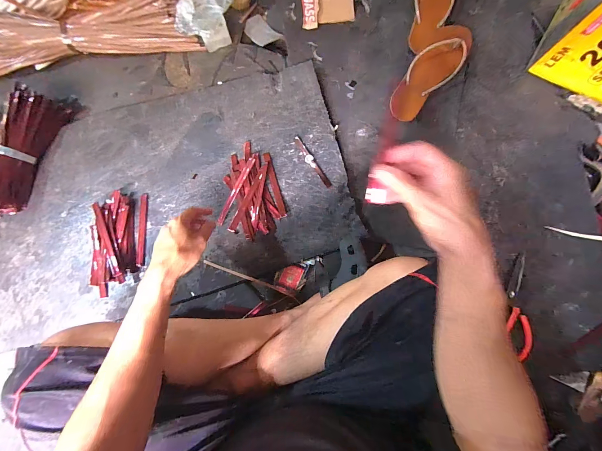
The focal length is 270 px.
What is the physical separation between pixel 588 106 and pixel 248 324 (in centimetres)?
84.2

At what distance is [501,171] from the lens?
0.588 meters

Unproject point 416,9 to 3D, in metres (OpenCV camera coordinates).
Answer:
(0.254, -0.478, 0.603)

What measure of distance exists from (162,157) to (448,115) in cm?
63.0

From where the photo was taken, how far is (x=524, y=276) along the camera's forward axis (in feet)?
1.820

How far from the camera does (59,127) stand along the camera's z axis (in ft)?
1.855

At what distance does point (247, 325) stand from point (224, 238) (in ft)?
0.571

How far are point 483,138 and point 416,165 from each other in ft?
1.290

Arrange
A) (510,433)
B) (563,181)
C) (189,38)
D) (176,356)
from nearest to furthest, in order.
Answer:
(510,433), (176,356), (563,181), (189,38)

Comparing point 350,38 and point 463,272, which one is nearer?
point 463,272

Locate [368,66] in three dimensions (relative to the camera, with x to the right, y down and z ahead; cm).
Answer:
(15.3, -36.2, 62.1)

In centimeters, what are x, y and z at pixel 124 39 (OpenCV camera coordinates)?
(-39.8, -42.0, 61.5)

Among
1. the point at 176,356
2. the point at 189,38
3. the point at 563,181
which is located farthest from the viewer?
the point at 189,38

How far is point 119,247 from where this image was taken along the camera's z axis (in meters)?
0.524

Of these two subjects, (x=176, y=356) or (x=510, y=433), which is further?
(x=176, y=356)

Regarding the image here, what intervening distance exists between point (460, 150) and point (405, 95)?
0.569 ft

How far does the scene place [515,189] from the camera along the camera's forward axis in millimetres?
572

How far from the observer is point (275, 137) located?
22.67 inches

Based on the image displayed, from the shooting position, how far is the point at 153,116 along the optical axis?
57.9 centimetres

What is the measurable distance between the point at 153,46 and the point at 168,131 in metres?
0.226

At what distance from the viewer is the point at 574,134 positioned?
56.2 cm

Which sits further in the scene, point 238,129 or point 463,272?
point 238,129

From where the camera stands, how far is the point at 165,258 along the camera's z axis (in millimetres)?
376
